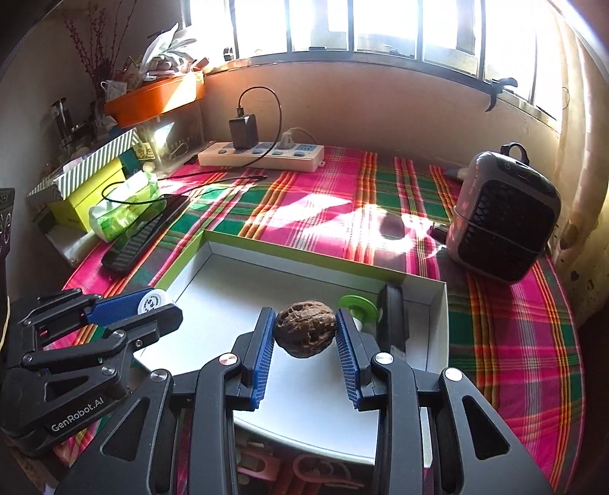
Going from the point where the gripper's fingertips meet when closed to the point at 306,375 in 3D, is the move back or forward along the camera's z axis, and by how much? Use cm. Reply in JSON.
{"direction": "forward", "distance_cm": 3.0}

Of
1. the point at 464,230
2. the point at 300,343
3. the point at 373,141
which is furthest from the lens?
the point at 373,141

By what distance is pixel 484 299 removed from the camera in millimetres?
190

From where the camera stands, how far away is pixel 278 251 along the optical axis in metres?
0.211

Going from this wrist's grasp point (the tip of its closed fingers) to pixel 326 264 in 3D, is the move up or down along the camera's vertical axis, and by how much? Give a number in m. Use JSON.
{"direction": "up", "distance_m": 0.029}

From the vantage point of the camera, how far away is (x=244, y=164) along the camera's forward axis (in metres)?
0.403

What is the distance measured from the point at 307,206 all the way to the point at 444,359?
24.1 centimetres

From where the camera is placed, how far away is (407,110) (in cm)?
37.3

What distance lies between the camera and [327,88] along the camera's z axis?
1.314 ft

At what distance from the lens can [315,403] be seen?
144 millimetres

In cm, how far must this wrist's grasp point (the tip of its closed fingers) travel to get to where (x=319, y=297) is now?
7.9

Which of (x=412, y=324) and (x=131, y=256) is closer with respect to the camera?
(x=412, y=324)

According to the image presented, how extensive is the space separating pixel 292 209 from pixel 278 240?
0.198ft

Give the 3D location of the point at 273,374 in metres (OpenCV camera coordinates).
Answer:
(-0.022, 0.090, 0.160)

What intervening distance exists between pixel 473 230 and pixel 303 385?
20.7 cm

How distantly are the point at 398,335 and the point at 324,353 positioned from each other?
58 millimetres

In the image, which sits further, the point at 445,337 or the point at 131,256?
the point at 131,256

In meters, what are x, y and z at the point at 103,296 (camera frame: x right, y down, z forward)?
(-0.250, 0.052, 0.212)

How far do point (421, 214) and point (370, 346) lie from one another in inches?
10.41

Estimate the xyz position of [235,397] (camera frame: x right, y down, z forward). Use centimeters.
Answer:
(-2.2, 4.6, 6.4)

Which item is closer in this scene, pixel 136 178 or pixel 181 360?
pixel 181 360

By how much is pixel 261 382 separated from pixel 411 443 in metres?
0.055

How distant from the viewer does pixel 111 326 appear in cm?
9.2

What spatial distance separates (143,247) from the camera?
0.254m

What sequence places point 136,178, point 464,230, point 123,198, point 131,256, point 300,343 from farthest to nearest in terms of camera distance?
1. point 136,178
2. point 123,198
3. point 131,256
4. point 464,230
5. point 300,343

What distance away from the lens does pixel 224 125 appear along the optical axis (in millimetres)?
526

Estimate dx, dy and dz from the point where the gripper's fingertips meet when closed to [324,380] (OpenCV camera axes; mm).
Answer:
(15, 56, 26)
